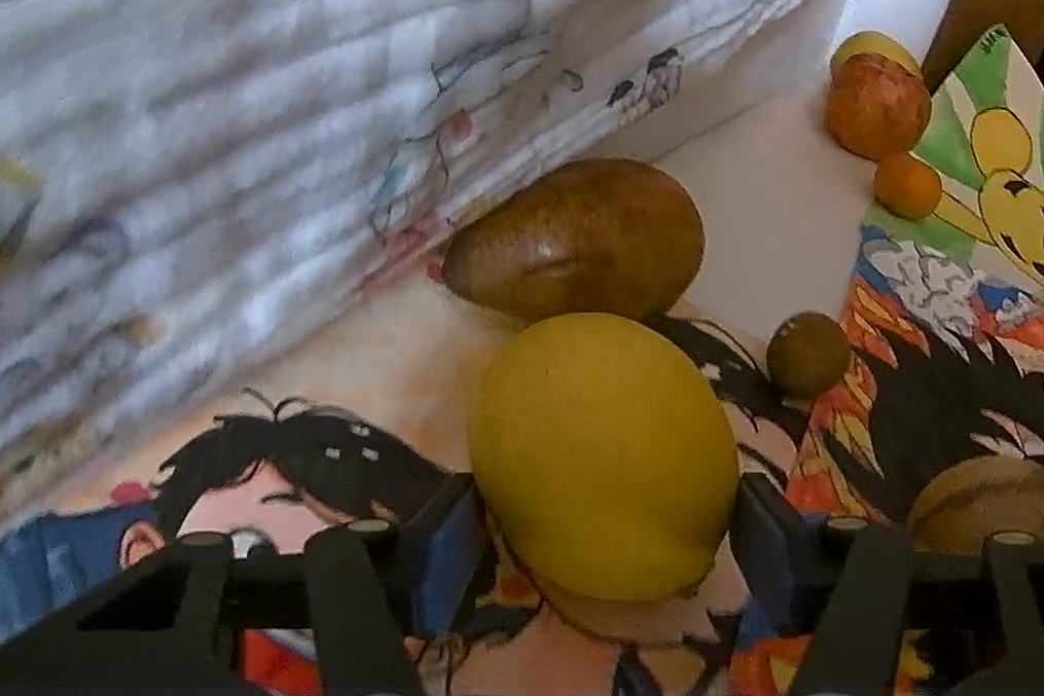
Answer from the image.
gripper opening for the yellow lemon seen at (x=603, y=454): 51 millimeters.
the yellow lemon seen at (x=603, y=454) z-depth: 132 millimeters.
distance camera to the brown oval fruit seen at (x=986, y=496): 171 millimeters.
